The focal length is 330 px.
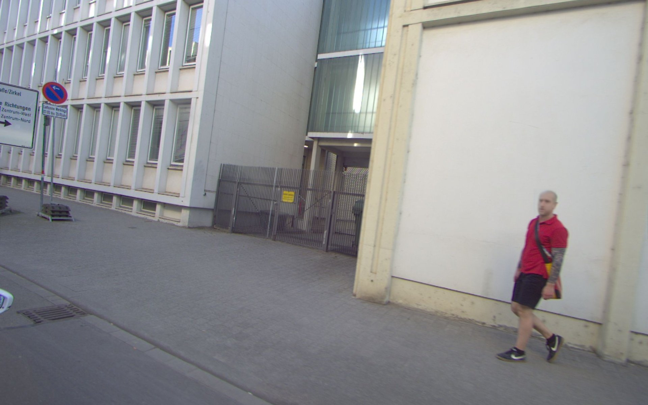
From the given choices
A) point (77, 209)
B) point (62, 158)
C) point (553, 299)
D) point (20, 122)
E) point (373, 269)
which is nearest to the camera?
point (553, 299)

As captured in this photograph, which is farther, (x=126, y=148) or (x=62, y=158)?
(x=62, y=158)

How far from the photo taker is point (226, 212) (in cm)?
1127

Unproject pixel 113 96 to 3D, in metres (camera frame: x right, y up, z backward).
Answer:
(-8.24, 4.30, -12.92)

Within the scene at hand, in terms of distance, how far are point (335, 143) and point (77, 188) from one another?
1066cm

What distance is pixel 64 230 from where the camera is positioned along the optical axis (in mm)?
8126

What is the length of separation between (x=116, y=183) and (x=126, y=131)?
1.91 meters

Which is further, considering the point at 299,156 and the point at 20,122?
the point at 299,156

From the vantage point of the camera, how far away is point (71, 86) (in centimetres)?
1409

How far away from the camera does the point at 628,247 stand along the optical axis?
12.3 feet

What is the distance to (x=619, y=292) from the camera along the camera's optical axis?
12.4 feet

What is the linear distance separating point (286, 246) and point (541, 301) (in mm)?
6626

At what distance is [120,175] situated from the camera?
12350 millimetres

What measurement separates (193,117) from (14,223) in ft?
17.0

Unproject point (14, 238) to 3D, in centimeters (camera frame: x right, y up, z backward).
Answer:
(-648, -53, -693)

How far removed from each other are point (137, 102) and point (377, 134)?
33.5 ft

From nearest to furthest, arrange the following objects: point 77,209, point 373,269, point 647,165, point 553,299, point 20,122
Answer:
point 553,299, point 647,165, point 373,269, point 20,122, point 77,209

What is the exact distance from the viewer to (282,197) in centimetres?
955

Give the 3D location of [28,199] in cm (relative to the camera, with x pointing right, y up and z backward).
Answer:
(-1181, 45, -1326)

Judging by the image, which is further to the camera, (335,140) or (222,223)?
(335,140)

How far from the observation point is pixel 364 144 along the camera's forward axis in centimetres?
1357

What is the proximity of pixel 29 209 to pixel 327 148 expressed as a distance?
11.0 metres

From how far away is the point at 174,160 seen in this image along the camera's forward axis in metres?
11.2
